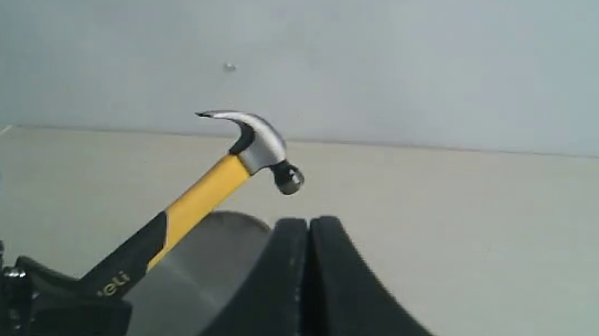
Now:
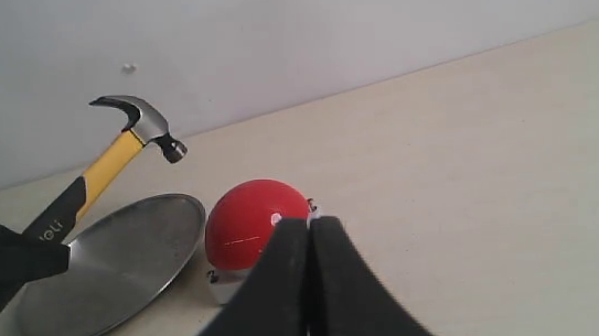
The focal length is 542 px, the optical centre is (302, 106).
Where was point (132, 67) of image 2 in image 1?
[233, 67]
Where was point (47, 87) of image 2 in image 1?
[149, 62]
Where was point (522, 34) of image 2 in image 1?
out of view
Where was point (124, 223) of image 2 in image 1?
[203, 230]
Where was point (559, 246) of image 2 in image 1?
out of view
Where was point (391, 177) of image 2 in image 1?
[467, 282]
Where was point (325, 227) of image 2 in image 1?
on the gripper
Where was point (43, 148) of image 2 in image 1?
[131, 109]
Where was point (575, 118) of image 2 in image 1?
out of view
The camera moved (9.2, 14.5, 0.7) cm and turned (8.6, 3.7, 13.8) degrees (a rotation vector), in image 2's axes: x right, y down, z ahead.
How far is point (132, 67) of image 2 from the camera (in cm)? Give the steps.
In image 1: (233, 67)
Lens distortion: small
Corrected for the turn = (233, 67) rotated by (-8.6, -3.7, -13.8) degrees = (200, 170)
Parallax in y = 170 − 67 = 103 px
Pixels from centre = 170 − 106 = 64 px
Depth = (focal length × move down − pixels from centre × move ahead) ÷ parallax = (542 × 14.5 − 64 × 0.7) ÷ 103 = (7859 − 44.8) ÷ 103 = 7814.2 ÷ 103 = 75.9 cm
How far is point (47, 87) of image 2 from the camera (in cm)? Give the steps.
In image 1: (149, 62)
Lens distortion: small
Corrected for the turn = (149, 62) rotated by (-8.6, -3.7, -13.8) degrees = (114, 186)
Parallax in y = 186 − 87 = 99 px
Pixels from centre = 186 − 106 = 80 px
Depth = (focal length × move down − pixels from centre × move ahead) ÷ parallax = (542 × 14.5 − 80 × 0.7) ÷ 99 = (7859 − 56) ÷ 99 = 7803 ÷ 99 = 78.8 cm
